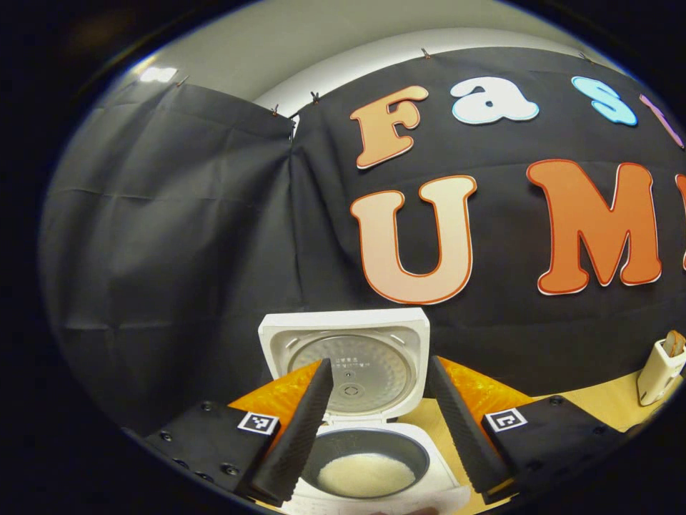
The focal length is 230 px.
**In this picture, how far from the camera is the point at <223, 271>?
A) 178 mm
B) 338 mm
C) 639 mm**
C) 639 mm

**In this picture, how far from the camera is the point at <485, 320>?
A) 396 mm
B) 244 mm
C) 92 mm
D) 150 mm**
A) 396 mm

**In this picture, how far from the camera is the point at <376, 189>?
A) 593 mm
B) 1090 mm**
A) 593 mm

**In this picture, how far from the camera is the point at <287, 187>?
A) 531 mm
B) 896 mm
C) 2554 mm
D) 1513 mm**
B) 896 mm

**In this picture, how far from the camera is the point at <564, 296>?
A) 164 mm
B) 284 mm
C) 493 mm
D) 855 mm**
B) 284 mm

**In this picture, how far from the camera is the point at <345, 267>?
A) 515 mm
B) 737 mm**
B) 737 mm

